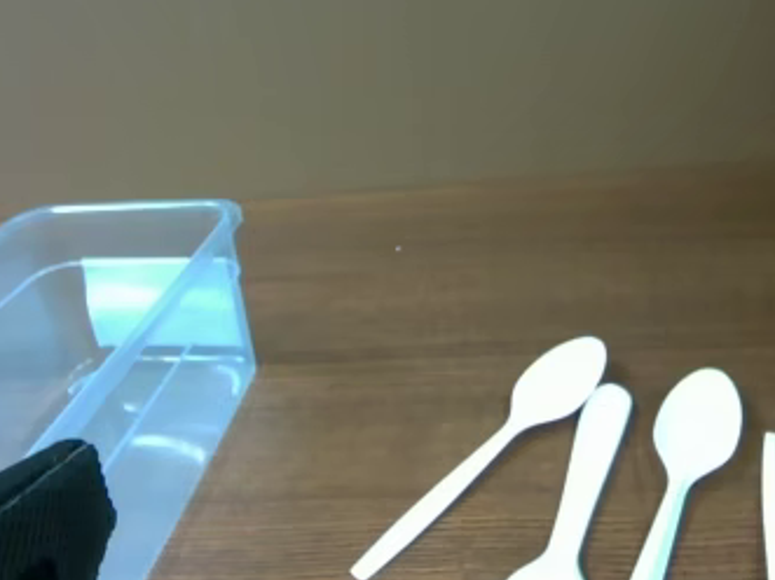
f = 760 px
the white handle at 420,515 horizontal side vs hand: left
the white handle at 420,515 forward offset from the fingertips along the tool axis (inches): 6.6
